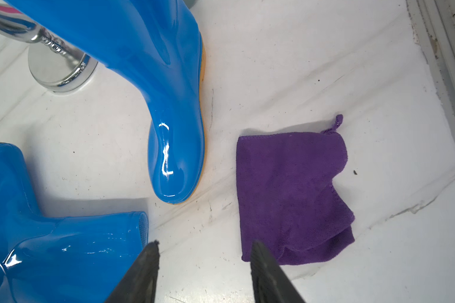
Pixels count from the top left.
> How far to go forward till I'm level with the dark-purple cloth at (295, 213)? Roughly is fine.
11 cm
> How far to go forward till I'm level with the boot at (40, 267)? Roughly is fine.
12 cm
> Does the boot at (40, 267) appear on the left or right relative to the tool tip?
left
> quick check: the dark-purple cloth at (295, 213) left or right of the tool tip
right
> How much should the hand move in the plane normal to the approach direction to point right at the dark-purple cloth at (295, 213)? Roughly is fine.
10 cm right and 9 cm down
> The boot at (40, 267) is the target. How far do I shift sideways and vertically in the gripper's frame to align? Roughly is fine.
24 cm left and 20 cm down
